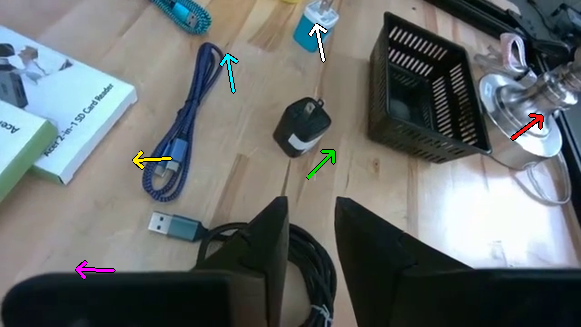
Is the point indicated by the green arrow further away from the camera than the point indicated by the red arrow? no
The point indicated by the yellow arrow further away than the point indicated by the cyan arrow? no
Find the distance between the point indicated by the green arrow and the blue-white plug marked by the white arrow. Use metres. 0.14 metres
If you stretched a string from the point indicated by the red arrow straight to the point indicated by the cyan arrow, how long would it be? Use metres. 0.36 metres
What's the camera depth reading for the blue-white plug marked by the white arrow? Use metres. 0.31 metres
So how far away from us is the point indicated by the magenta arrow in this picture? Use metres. 0.17 metres
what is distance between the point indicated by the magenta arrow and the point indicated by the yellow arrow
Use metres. 0.08 metres
